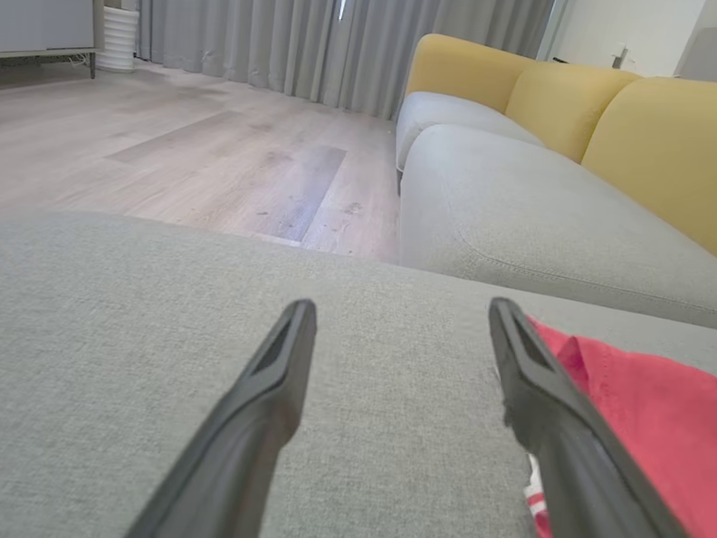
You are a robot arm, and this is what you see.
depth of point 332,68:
344 cm.
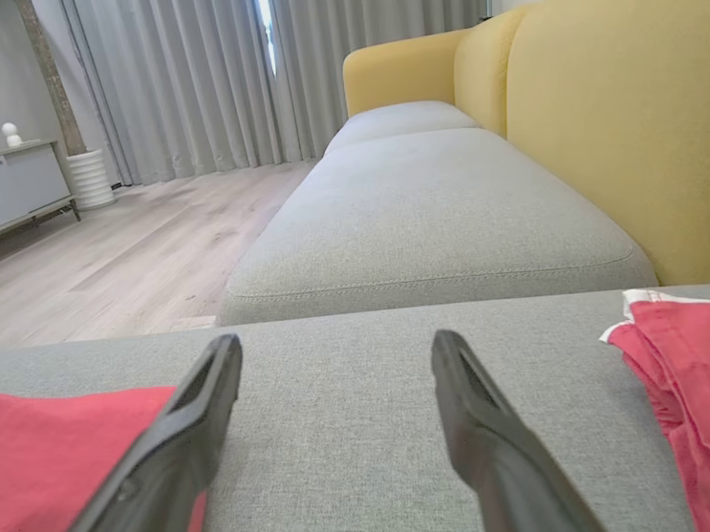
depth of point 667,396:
22 cm.
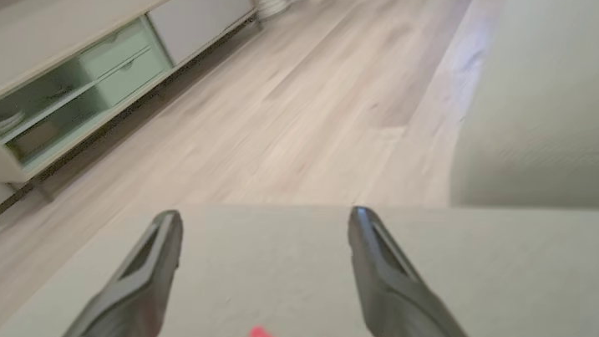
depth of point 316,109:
152 cm.
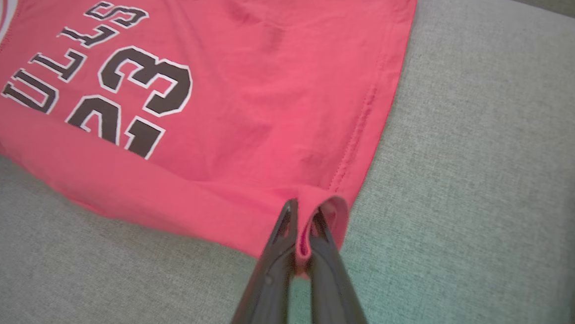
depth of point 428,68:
17 cm.
